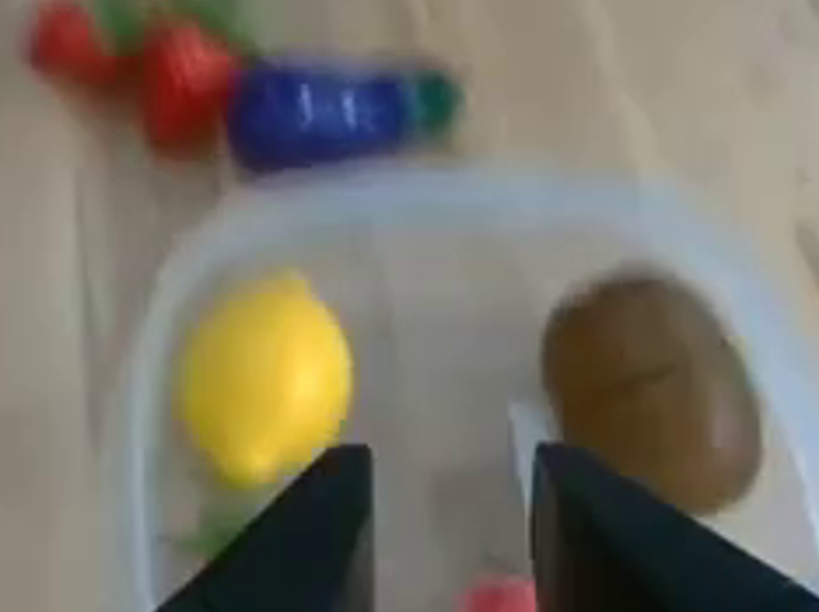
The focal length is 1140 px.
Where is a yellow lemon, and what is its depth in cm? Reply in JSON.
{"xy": [264, 375], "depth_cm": 28.0}
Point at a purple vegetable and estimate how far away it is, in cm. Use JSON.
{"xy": [320, 113], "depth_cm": 33.8}
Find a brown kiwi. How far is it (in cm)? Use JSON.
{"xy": [645, 379], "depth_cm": 27.8}
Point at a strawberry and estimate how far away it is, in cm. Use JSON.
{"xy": [187, 64], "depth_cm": 34.0}
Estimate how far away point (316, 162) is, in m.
0.35
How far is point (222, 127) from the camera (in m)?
0.35
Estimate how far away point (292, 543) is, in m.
0.08
